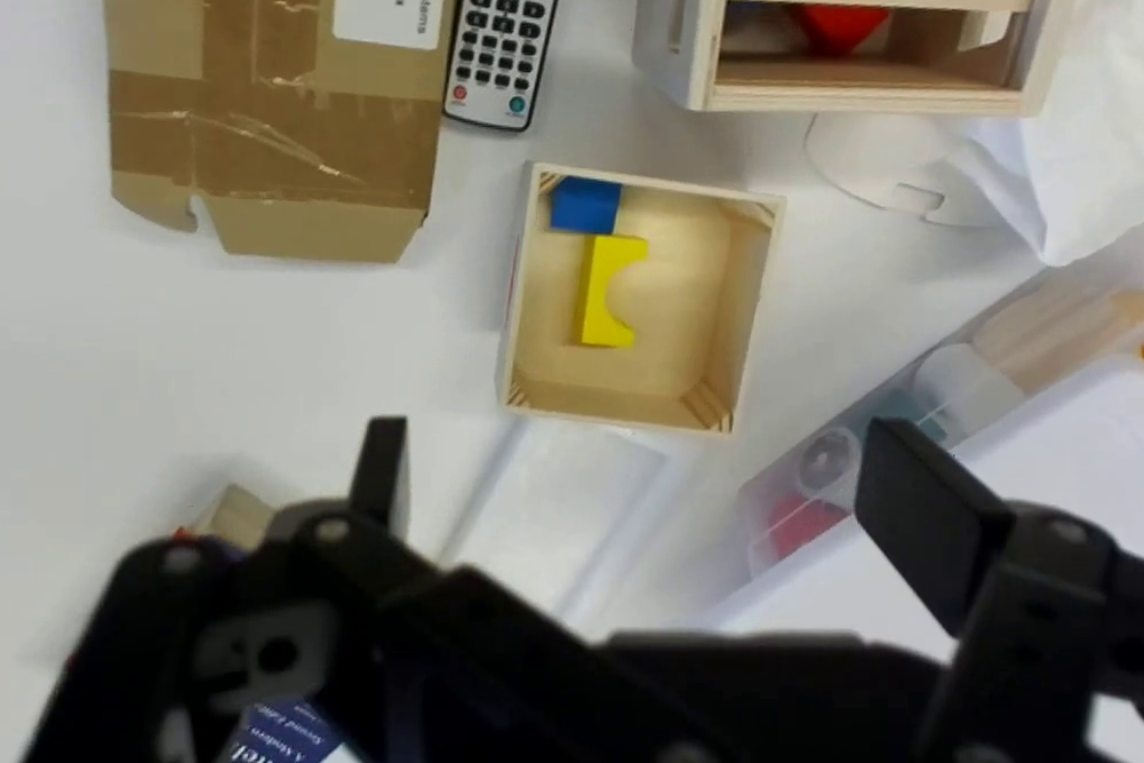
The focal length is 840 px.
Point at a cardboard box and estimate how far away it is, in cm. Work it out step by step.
Pixel: (277, 114)
Edge pixels: (110, 100), (440, 100)
Size in the image = 440 - 110 = 330 px
Real size ≈ 15.6 cm
Depth = focal length * real size / size in the image = 840 * 15.6 / 330 = 39.7 cm
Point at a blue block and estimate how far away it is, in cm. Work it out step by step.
Pixel: (586, 198)
Edge pixels: (552, 201), (617, 210)
Size in the image = sqrt((617 - 552)^2 + (210 - 201)^2) = 66 px
Real size ≈ 3.7 cm
Depth = focal length * real size / size in the image = 840 * 3.7 / 66 = 47.1 cm
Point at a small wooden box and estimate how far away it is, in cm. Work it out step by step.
Pixel: (663, 383)
Edge pixels: (621, 424), (657, 179)
Size in the image = sqrt((657 - 621)^2 + (424 - 179)^2) = 248 px
Real size ≈ 14.0 cm
Depth = focal length * real size / size in the image = 840 * 14.0 / 248 = 47.4 cm
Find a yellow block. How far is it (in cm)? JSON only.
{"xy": [612, 252], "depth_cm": 45.7}
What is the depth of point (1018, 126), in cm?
39.9
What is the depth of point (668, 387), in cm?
50.5
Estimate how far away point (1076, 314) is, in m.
0.47
